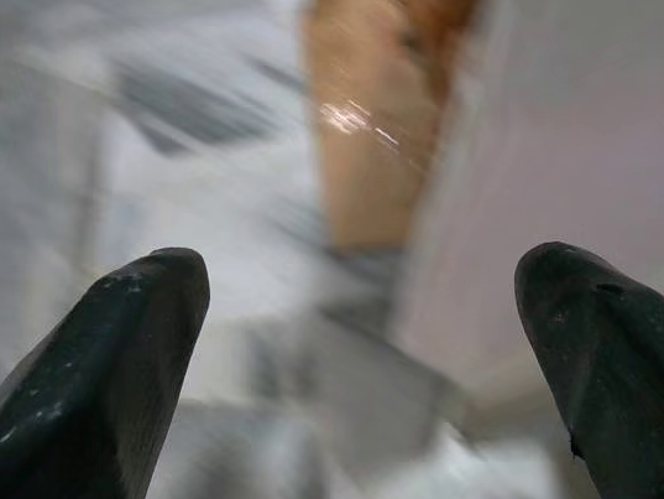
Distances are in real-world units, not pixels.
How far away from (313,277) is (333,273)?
3.2cm

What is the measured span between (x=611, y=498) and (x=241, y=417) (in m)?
0.671

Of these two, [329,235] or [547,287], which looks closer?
[547,287]

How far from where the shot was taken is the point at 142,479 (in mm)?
72

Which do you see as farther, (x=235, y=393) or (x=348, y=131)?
(x=348, y=131)

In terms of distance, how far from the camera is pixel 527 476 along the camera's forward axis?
0.645 metres

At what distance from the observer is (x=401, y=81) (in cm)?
89.4

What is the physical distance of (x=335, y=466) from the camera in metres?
0.659

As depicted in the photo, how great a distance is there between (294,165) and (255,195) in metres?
0.084

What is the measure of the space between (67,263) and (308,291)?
1.302 feet

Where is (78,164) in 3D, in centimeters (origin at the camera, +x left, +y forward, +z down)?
(44.1, 86.7, -14.9)

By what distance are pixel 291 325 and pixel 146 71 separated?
0.555 metres

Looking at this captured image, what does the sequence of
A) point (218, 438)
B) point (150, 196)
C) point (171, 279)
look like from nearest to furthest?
point (171, 279) < point (218, 438) < point (150, 196)

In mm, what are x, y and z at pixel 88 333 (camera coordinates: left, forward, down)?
(31, 63, 11)

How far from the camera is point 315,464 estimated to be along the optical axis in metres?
0.661

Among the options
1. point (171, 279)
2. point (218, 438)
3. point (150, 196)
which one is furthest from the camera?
point (150, 196)

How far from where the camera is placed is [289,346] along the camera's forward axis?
0.750 m

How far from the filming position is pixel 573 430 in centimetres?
8.0

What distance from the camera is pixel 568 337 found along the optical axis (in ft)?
0.263

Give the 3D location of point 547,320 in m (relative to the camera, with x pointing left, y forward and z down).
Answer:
(-0.038, 0.088, 0.012)

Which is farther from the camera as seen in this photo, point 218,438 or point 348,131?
point 348,131

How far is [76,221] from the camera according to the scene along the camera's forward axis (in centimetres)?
83.5

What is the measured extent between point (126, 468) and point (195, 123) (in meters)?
0.885
